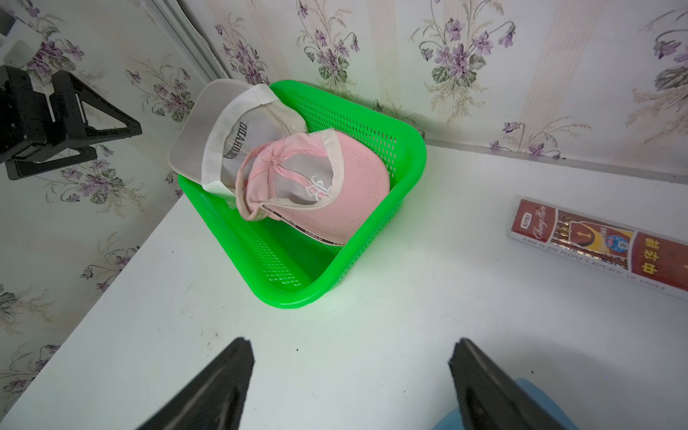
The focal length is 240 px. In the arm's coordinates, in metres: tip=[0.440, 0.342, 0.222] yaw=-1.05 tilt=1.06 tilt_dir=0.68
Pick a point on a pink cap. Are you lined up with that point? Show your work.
Pink cap: pixel (335, 178)
Where the gripper would land, going straight down: (400, 370)
Error right in the image ≈ -0.076 m
Error up in the image ≈ 0.256 m
Image right, in the arm's axes = (cos(yaw), sin(yaw)) = (cos(-1.05), sin(-1.05)) = (0.498, -0.867)
Image up, in the arm's axes = (-sin(yaw), cos(yaw)) = (0.867, 0.498)
Move = error right * image right + error up * image up = -0.076 * (0.498, -0.867) + 0.256 * (0.867, 0.498) = (0.184, 0.193) m
New position = tip + move = (0.440, 0.342) + (0.184, 0.193) = (0.624, 0.535) m
Length of the move = sqrt(0.184^2 + 0.193^2) = 0.267 m
Lined up (within 0.02 m)? 0.267 >= 0.02, so no
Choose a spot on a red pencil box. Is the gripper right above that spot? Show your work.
Red pencil box: pixel (596, 241)
Where the gripper would land, going straight down: (400, 370)
Error right in the image ≈ 0.227 m
Error up in the image ≈ 0.112 m
Image right, in the arm's axes = (cos(yaw), sin(yaw)) = (cos(-1.05), sin(-1.05)) = (0.498, -0.867)
Image up, in the arm's axes = (-sin(yaw), cos(yaw)) = (0.867, 0.498)
Move = error right * image right + error up * image up = 0.227 * (0.498, -0.867) + 0.112 * (0.867, 0.498) = (0.210, -0.141) m
New position = tip + move = (0.440, 0.342) + (0.210, -0.141) = (0.650, 0.201) m
Length of the move = sqrt(0.210^2 + (-0.141)^2) = 0.253 m
Lined up (within 0.02 m)? 0.253 >= 0.02, so no
